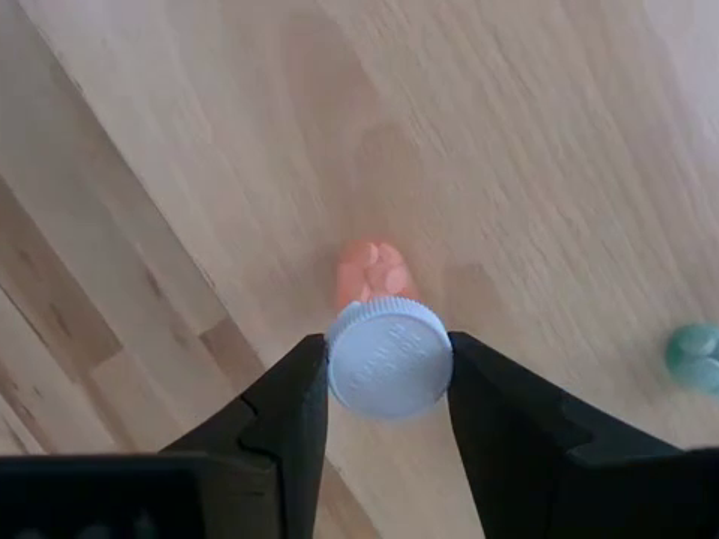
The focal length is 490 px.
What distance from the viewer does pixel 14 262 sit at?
0.29m

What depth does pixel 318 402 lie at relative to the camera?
85mm

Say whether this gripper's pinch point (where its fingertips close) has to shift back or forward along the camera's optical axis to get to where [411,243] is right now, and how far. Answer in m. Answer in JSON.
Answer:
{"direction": "forward", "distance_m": 0.048}

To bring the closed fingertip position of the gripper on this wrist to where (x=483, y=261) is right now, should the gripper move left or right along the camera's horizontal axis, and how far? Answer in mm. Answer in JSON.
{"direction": "right", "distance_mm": 32}

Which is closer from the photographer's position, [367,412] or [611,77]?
[367,412]

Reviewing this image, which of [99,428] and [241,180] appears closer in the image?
[241,180]

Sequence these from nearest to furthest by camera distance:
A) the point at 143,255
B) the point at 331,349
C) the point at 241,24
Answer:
the point at 331,349
the point at 241,24
the point at 143,255

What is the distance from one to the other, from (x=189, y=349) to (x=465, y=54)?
0.24m

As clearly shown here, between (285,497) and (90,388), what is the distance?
0.991 feet

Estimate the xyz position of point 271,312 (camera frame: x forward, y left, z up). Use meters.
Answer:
(0.160, 0.029, -0.014)

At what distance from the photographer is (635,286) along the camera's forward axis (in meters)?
0.16

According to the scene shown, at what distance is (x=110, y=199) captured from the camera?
0.959 ft

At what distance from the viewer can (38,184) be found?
0.29 meters

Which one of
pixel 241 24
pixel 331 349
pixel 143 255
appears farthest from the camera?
pixel 143 255

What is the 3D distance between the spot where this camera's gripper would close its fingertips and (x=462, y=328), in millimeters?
59

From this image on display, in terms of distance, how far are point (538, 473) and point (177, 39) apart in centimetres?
15.0

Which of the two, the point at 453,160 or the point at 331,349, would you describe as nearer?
the point at 331,349

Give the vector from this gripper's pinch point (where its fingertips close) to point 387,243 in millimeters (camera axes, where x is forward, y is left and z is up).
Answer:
(48, -1, 28)

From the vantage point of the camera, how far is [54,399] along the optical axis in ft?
1.01

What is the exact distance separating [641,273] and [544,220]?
0.04m

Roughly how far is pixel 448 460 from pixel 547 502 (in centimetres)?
11.5

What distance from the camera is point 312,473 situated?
0.08 m

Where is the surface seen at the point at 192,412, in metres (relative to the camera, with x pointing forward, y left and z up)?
(0.316, 0.111, -0.095)

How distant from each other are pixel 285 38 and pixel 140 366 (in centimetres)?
24.2

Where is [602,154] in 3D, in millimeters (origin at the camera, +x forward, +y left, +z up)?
(155, -77, 36)

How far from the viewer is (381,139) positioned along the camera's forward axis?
0.15m

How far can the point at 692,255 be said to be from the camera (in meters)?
0.16
